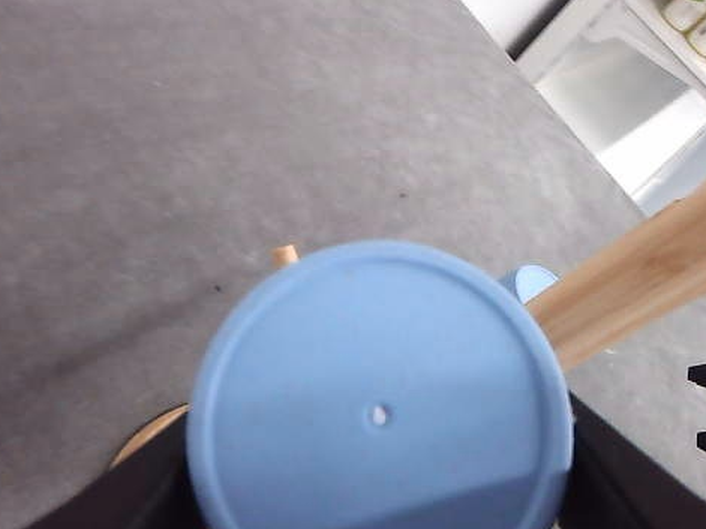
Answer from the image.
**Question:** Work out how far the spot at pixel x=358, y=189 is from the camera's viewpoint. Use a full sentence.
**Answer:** The picture puts the spot at pixel x=358, y=189 at a depth of 59.7 cm.

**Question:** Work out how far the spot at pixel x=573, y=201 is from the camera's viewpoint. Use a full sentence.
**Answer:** The picture puts the spot at pixel x=573, y=201 at a depth of 78.5 cm.

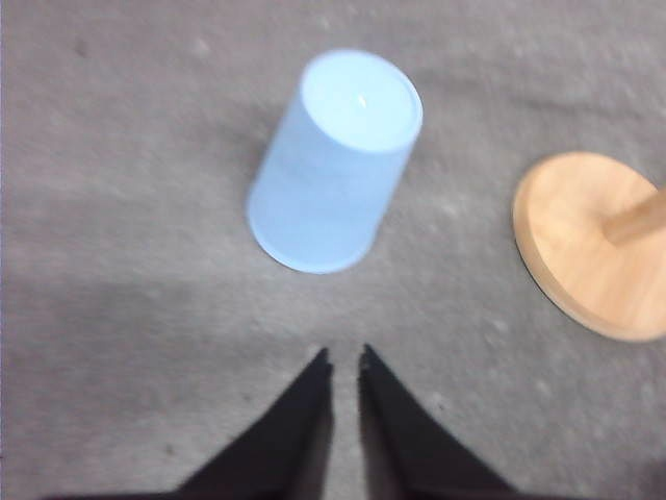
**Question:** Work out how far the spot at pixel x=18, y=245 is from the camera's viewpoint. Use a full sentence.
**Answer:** The picture puts the spot at pixel x=18, y=245 at a depth of 25.2 cm.

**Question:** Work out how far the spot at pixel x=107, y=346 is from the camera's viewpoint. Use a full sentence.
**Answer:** The picture puts the spot at pixel x=107, y=346 at a depth of 24.2 cm.

